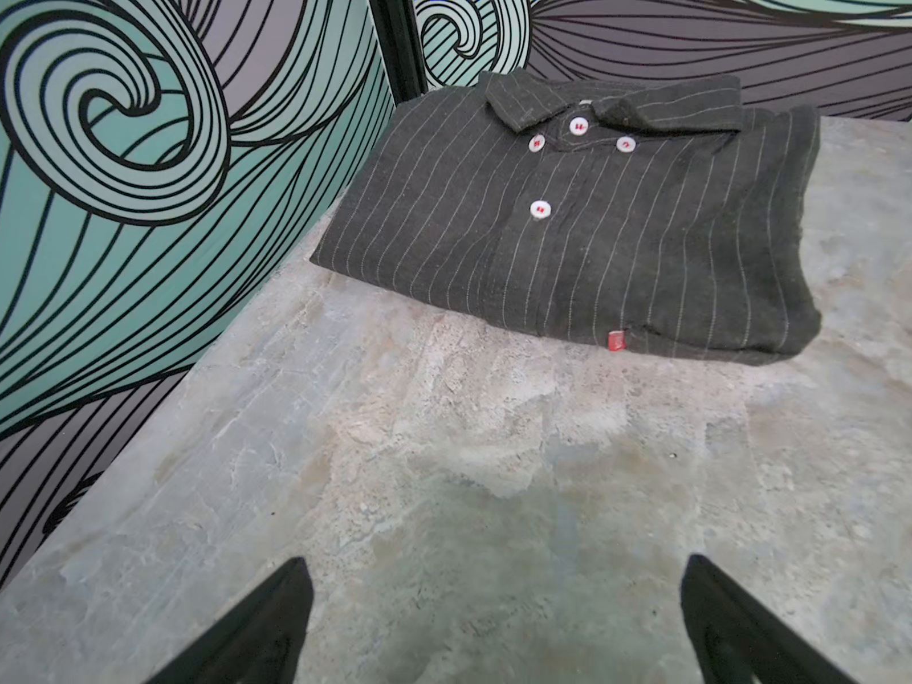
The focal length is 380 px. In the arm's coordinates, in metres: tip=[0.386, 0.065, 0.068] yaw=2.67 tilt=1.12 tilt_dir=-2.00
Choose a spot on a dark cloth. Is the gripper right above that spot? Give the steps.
Dark cloth: pixel (660, 252)
Where the gripper would land: (506, 603)
Error right in the picture ≈ 0.085 m
Error up in the picture ≈ 0.140 m
Picture right, in the arm's axes = (cos(yaw), sin(yaw)) = (cos(2.67), sin(2.67)) = (-0.891, 0.454)
Picture up, in the arm's axes = (-sin(yaw), cos(yaw)) = (-0.454, -0.891)
Move = error right · picture right + error up · picture up = 0.085 · (-0.891, 0.454) + 0.140 · (-0.454, -0.891) = (-0.139, -0.086) m
Target = tip + move = (0.386, 0.065) + (-0.139, -0.086) = (0.247, -0.021) m
Distance to move = √((-0.139)² + (-0.086)²) = 0.163 m
Lined up (within 0.02 m)? 0.163 ≥ 0.02, so no
